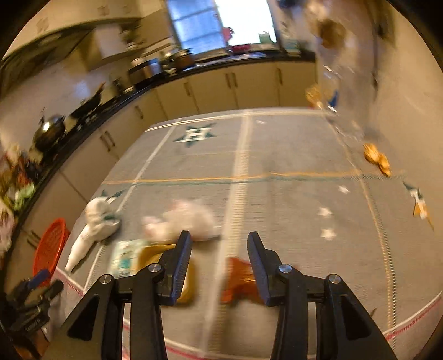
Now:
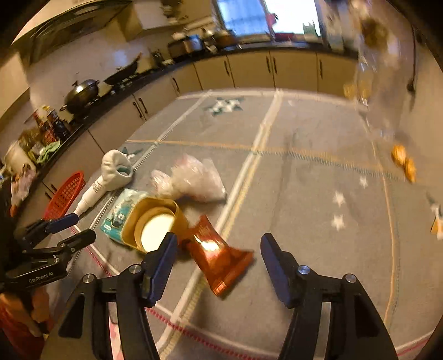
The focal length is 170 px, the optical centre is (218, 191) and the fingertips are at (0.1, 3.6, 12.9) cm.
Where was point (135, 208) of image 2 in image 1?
[134, 260]
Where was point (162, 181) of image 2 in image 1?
[156, 227]
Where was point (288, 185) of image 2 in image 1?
[276, 210]
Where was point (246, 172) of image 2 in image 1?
[234, 203]
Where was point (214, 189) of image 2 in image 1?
[210, 227]
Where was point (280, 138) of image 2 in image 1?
[258, 162]
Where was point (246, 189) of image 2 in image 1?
[236, 221]
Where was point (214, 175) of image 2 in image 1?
[206, 213]
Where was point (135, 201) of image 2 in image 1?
[131, 251]
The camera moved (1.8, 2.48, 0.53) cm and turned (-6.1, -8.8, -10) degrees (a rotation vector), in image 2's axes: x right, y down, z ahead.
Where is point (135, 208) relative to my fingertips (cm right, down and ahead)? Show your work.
Match in image 1: (134, 260)
Lens distortion: too large to triangulate
Estimated depth ≈ 18.5 cm
Right of the camera ≈ -9.9 cm
Down from the camera ≈ 2.1 cm
From the fingertips = (right, down, depth) − fingertips = (-9.9, 2.1, 18.5) − (0.1, 3.6, 12.9) = (-10.0, -1.5, 5.6) cm
Between the fingers? no
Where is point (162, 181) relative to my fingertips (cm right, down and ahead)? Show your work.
Match in image 1: (156, 227)
Lens distortion: too large to triangulate
Estimated depth ≈ 19.6 cm
Right of the camera ≈ -6.7 cm
Down from the camera ≈ -1.2 cm
From the fingertips = (right, down, depth) − fingertips = (-6.7, -1.2, 19.6) − (0.1, 3.6, 12.9) = (-6.8, -4.8, 6.7) cm
Between the fingers? no
